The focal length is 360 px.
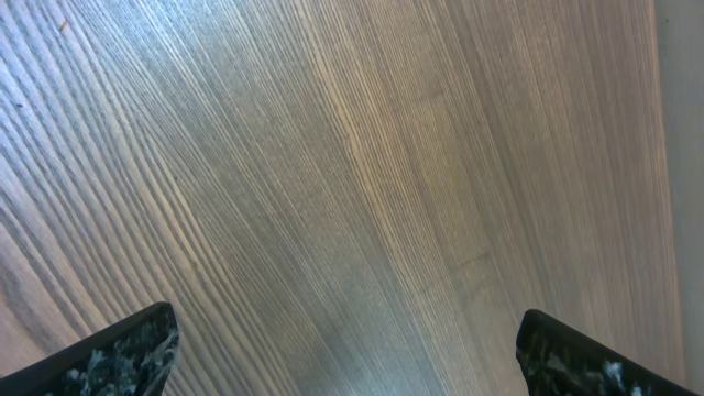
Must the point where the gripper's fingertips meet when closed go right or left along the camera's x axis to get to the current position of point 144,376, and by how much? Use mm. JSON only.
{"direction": "left", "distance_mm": 48}

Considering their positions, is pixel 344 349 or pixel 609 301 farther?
pixel 609 301

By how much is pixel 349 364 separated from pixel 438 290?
0.11 meters

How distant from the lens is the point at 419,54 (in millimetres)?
292

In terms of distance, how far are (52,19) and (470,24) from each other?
0.970ft

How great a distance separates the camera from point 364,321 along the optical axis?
0.32m

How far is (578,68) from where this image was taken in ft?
1.18

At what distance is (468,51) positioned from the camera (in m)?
0.31

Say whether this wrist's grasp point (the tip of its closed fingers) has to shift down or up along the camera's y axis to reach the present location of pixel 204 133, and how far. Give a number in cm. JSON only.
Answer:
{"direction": "up", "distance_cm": 7.9}

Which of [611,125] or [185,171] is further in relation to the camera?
[611,125]

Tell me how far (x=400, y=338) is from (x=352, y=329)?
0.175 feet

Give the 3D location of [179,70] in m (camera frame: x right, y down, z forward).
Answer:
(-0.113, -0.084, 0.232)

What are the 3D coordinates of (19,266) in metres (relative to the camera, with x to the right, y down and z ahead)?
(-0.208, 0.042, 0.220)

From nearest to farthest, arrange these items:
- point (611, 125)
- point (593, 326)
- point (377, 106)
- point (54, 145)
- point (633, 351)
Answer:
point (54, 145) < point (377, 106) < point (611, 125) < point (593, 326) < point (633, 351)

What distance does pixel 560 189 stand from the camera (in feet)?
1.25

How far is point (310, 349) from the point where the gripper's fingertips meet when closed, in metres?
0.23

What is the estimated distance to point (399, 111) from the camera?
29.5 cm

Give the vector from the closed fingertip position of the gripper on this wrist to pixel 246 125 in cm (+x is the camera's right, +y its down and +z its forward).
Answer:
(-7.4, -8.6, 15.8)

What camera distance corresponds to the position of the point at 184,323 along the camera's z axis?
0.26 metres

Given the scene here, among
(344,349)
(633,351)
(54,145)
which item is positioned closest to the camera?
(54,145)

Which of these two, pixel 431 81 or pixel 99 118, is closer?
pixel 99 118

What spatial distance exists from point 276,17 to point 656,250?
1.770 feet

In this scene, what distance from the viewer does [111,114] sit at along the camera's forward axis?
223mm

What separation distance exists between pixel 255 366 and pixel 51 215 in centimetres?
18.1

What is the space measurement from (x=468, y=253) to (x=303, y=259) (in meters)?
0.17

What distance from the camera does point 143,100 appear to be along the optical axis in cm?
22.8

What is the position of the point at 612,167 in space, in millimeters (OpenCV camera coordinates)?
(297, -36, 404)
